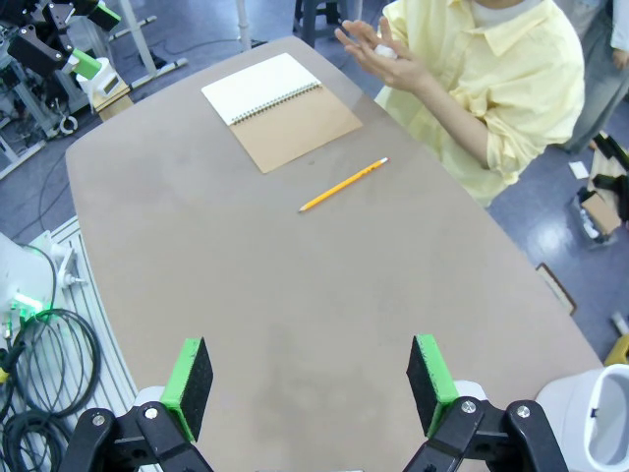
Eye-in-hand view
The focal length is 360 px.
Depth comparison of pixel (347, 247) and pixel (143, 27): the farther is pixel (143, 27).
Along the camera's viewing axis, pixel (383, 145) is 23.6 inches out.
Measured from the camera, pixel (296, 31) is 87.9 inches away.
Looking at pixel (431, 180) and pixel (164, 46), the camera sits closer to pixel (431, 180).
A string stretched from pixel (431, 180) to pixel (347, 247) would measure 7.6 inches.
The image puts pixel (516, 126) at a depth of 20.4 inches.
